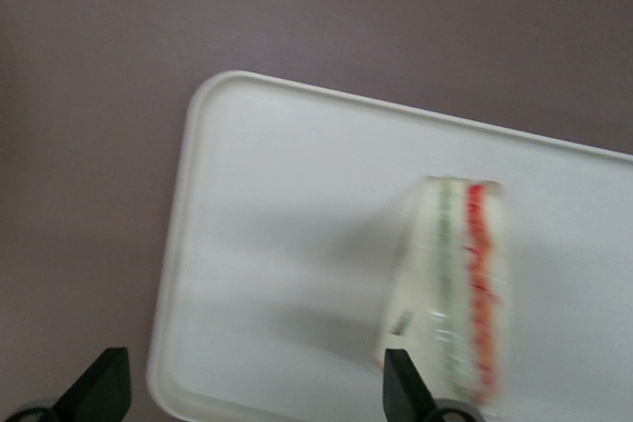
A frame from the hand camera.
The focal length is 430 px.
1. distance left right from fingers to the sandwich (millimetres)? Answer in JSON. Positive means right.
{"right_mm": 129}
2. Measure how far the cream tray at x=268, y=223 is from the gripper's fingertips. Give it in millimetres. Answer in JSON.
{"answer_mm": 155}
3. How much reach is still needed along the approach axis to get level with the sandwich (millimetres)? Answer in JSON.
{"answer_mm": 137}
